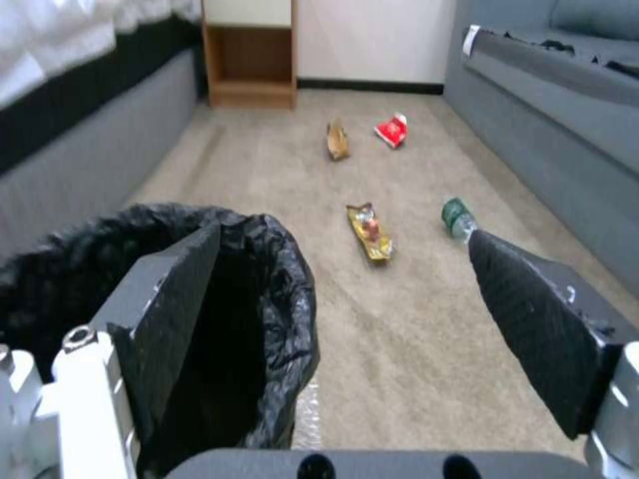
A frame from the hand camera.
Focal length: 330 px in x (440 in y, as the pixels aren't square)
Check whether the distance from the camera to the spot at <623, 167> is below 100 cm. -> Yes.
